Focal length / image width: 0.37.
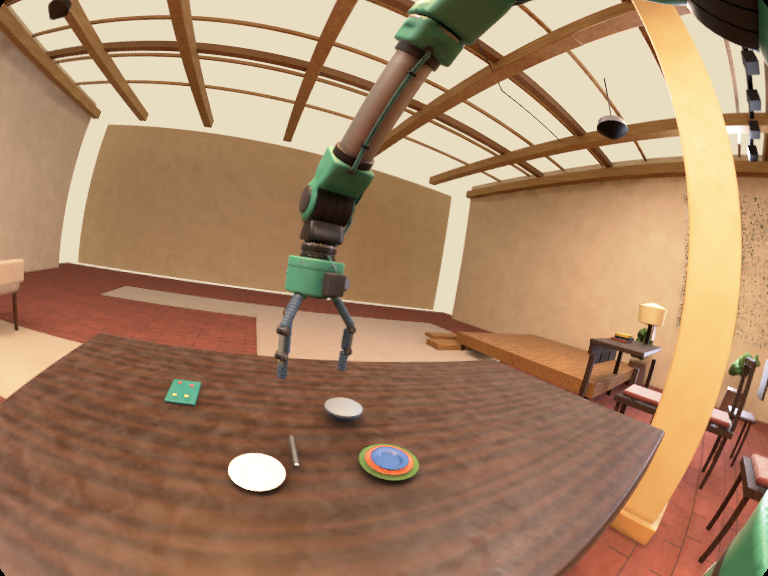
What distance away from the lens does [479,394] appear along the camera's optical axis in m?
0.94

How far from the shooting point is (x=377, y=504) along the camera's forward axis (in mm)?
376

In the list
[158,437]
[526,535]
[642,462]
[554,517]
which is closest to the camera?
[526,535]

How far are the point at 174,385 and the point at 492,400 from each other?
3.188ft

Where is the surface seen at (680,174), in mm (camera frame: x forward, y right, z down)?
(2944, 5493, -2103)

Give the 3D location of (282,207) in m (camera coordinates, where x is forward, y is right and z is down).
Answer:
(7.912, -3.007, -2.384)

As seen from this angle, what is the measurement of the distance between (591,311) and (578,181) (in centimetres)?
292.6

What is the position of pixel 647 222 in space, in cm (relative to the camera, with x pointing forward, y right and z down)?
(377.4, 508.4, -126.4)

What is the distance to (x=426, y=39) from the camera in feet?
0.88

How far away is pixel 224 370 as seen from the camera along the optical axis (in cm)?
75.2

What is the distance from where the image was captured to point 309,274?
1.450 ft

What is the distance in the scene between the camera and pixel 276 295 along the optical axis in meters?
7.37

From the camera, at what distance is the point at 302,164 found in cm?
796.2

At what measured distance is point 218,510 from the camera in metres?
0.28

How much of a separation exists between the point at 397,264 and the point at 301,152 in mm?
4875

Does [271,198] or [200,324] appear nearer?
[200,324]

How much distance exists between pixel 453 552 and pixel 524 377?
1074 mm

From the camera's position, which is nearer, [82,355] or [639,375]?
[82,355]

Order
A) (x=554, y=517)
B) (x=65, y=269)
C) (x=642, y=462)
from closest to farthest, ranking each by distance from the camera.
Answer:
1. (x=554, y=517)
2. (x=642, y=462)
3. (x=65, y=269)

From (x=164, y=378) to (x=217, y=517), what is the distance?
484 millimetres

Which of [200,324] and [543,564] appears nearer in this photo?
[543,564]

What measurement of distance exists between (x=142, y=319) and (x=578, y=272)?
7.85 meters

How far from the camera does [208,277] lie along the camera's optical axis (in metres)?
7.23
